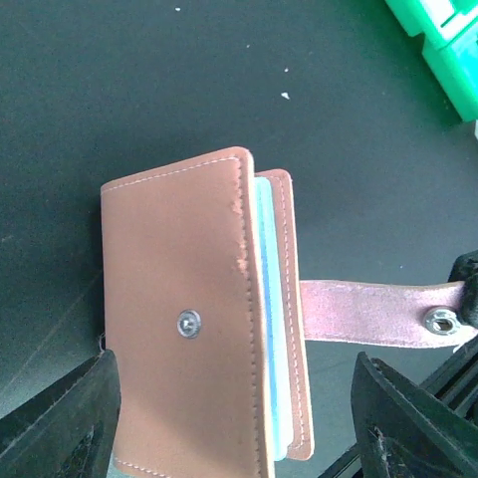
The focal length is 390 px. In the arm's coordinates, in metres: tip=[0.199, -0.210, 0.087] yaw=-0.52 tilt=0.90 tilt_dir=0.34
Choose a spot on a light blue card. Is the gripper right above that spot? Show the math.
Light blue card: pixel (280, 433)
Spot straight below the gripper: (208, 372)
Error right in the image: about 0.028 m
Error up in the image: about -0.020 m
Image right, in the arm's axes = (cos(yaw), sin(yaw)) = (cos(-0.52), sin(-0.52)) = (0.868, -0.497)
Image up, in the arm's axes = (-sin(yaw), cos(yaw)) = (0.497, 0.868)
Move = error right * image right + error up * image up = 0.028 * (0.868, -0.497) + (-0.020) * (0.497, 0.868) = (0.014, -0.031) m
Goal = tip + move = (0.199, -0.210) + (0.014, -0.031) = (0.213, -0.241) m
Length of the move = sqrt(0.014^2 + (-0.031)^2) = 0.034 m
Lined up (within 0.02 m)? 0.034 >= 0.02, so no
